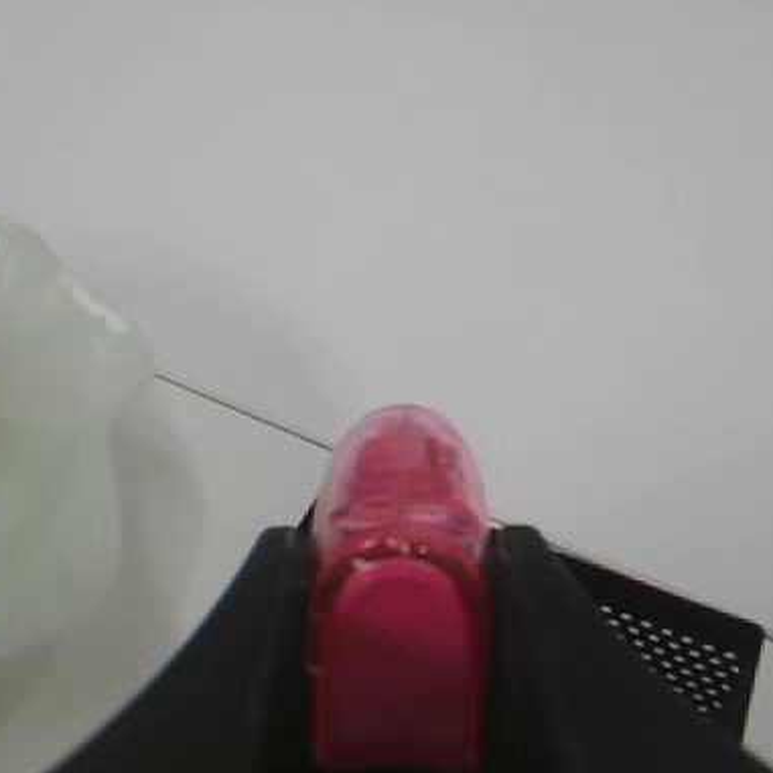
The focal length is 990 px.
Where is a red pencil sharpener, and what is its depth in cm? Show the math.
Location: (398, 599)
Edges: (312, 587), (487, 590)
Apparent size = √((487 - 312)² + (590 - 587)²) = 175 px
Real size ≈ 1.8 cm
Distance = focal length × real size / apparent size = 990 × 1.8 / 175 = 10.2 cm
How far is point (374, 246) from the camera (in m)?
0.39
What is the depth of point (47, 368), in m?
0.29
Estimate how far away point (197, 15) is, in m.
0.54
